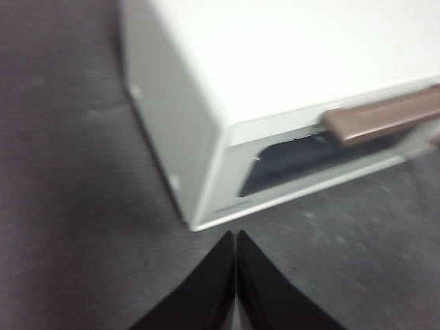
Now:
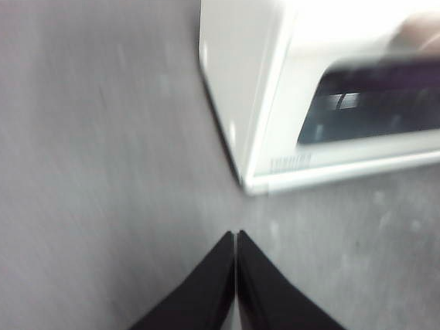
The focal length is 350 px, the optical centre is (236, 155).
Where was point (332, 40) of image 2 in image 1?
[265, 131]
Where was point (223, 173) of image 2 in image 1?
[166, 213]
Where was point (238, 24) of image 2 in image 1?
[173, 96]
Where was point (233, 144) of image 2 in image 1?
[177, 190]
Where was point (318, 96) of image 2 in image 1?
[254, 165]
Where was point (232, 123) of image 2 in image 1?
[175, 176]
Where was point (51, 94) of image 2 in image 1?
out of view
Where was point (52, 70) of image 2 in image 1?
out of view
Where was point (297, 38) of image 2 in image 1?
[234, 137]
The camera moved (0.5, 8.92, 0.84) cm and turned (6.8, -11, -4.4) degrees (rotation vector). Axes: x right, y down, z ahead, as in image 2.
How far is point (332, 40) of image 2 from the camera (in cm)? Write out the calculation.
Match in image 1: (265, 131)
Lens distortion: small
With the camera's turn undone = (265, 131) rotated by (-6.8, 11, 4.4) degrees = (335, 178)
Disparity in y = 178 - 40 = 138 px
Pixels from centre = 178 - 155 = 23 px
Depth = (focal length * move down - pixels from centre * move ahead) / disparity = (350 * 8.92 - 23 * 0.84) / 138 = (3122 - 19.32) / 138 = 3102.68 / 138 = 22.5 cm
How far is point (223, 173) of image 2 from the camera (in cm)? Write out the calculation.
Match in image 1: (166, 213)
Lens distortion: small
With the camera's turn undone = (166, 213) rotated by (-6.8, 11, 4.4) degrees = (227, 252)
Disparity in y = 252 - 173 = 79 px
Pixels from centre = 252 - 155 = 97 px
Depth = (focal length * move down - pixels from centre * move ahead) / disparity = (350 * 8.92 - 97 * 0.84) / 79 = (3122 - 81.48) / 79 = 3040.52 / 79 = 38.5 cm
